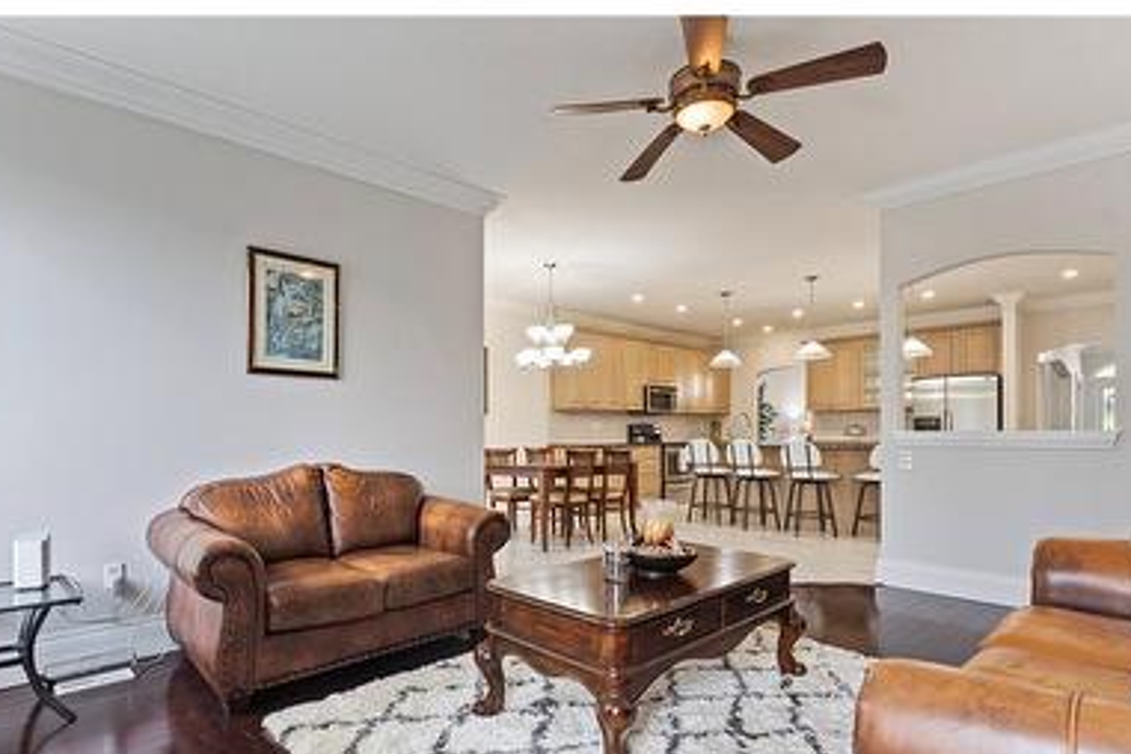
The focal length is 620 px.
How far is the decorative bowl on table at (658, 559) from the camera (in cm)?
227.7
